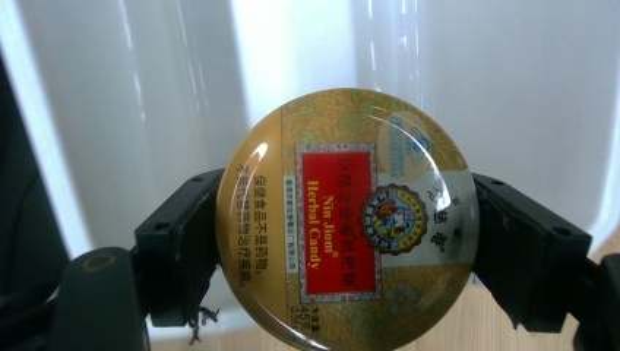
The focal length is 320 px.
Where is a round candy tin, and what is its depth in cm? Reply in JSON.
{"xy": [347, 202], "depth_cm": 8.0}
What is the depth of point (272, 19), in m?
0.20
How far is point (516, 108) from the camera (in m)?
0.23
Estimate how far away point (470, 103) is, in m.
0.23
